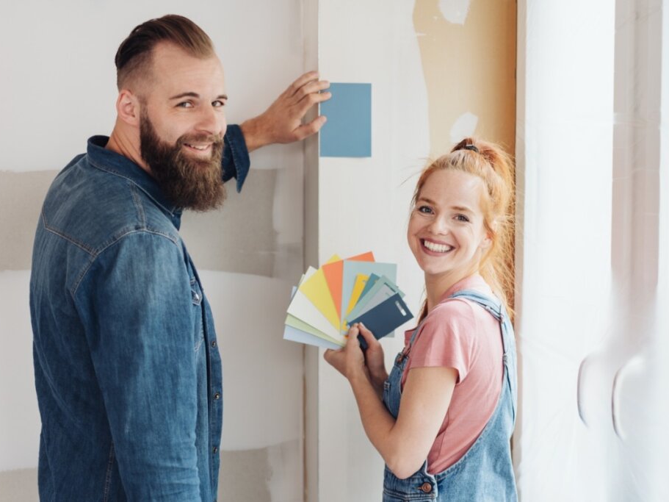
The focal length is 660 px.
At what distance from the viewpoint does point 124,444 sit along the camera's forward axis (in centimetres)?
121

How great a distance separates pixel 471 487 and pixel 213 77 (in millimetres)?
1058

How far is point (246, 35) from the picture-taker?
1.96 meters

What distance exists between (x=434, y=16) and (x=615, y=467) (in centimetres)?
125

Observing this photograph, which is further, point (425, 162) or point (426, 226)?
point (425, 162)

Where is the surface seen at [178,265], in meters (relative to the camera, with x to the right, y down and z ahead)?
(-0.30, 0.03, 1.27)

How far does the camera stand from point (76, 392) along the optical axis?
134 cm

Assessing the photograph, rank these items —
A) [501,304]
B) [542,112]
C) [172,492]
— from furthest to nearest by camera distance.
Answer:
[542,112] → [501,304] → [172,492]

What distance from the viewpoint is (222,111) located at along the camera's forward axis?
156cm

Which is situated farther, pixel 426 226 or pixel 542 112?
pixel 542 112

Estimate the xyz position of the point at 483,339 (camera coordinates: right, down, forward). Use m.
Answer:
(0.31, 0.18, 1.38)

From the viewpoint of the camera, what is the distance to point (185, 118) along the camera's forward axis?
146 centimetres

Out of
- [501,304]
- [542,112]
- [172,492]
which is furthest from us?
[542,112]

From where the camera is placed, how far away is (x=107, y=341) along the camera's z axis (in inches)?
47.0

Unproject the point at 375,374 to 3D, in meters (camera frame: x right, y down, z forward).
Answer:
(0.10, 0.30, 1.62)

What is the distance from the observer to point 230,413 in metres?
2.04

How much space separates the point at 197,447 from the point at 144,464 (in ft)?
0.74

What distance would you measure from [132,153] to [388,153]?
743mm

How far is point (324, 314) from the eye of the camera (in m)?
1.63

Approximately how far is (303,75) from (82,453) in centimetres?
111

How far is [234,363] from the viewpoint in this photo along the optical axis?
2026 millimetres

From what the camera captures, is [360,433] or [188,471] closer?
[188,471]

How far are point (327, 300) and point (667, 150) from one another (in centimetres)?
81
